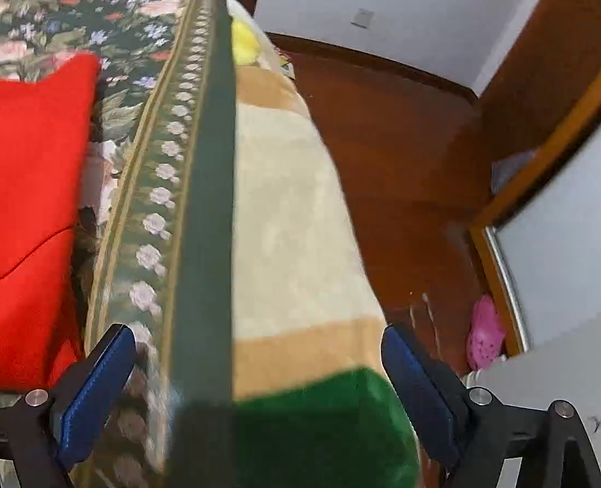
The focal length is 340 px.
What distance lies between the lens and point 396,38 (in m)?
1.42

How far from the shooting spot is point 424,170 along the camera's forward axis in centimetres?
119.6

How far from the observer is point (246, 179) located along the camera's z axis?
19.9 cm

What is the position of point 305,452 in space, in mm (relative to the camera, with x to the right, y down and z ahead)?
(5, 92, 129)

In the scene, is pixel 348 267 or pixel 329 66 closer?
pixel 348 267

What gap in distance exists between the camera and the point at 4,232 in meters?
0.10

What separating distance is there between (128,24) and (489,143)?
174.3cm

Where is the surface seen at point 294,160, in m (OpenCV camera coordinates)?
(-0.004, -0.059, 0.235)

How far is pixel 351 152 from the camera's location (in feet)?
3.68

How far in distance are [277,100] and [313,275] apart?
156 millimetres

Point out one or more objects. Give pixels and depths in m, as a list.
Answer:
- wooden floor [407,148]: 1.238 m

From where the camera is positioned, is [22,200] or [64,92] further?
[64,92]

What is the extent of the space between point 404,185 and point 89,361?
44.72 inches

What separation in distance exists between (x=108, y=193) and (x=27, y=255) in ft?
0.20

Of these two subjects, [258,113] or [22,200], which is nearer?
[22,200]

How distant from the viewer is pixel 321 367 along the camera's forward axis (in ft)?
0.53

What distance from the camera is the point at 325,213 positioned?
0.753 feet

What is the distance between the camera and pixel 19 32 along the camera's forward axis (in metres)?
0.20
